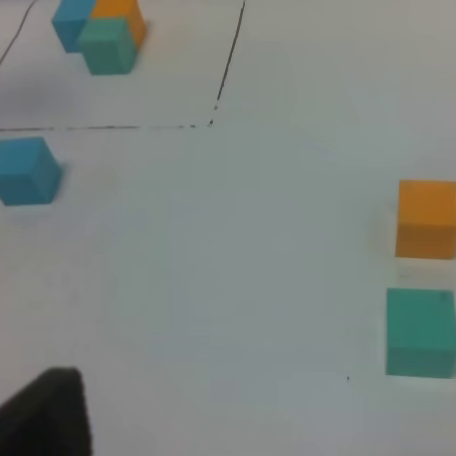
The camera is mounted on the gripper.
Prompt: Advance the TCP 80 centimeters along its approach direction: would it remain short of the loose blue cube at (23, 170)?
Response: no

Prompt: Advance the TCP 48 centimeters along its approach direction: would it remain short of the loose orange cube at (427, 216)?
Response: no

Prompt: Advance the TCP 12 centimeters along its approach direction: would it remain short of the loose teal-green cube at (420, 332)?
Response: yes

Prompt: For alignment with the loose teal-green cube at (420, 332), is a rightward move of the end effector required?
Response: yes

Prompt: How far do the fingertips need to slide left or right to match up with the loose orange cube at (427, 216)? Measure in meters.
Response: right: 0.109 meters

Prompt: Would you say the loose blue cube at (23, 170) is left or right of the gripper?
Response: left

